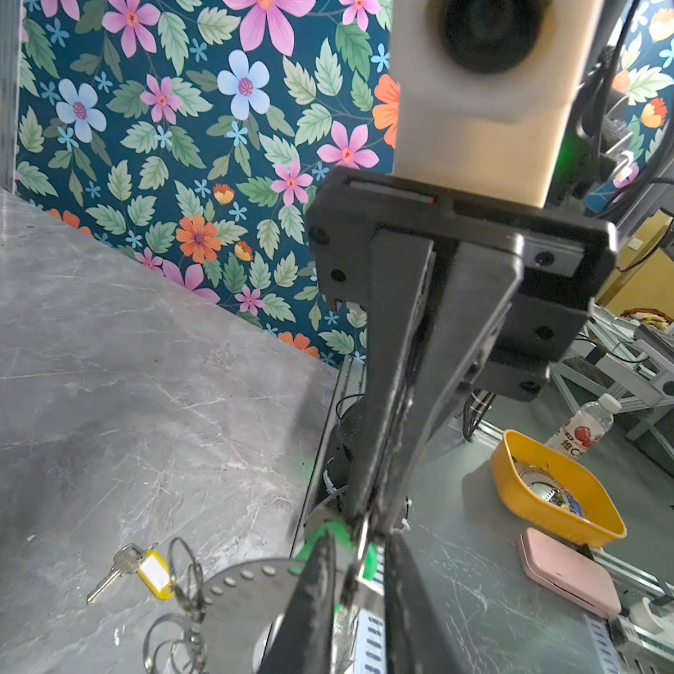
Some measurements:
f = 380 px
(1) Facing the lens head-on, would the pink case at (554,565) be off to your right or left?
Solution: Left.
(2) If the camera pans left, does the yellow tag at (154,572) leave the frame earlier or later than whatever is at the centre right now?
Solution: Later.
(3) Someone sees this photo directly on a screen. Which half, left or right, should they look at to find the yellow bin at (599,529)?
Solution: Right.
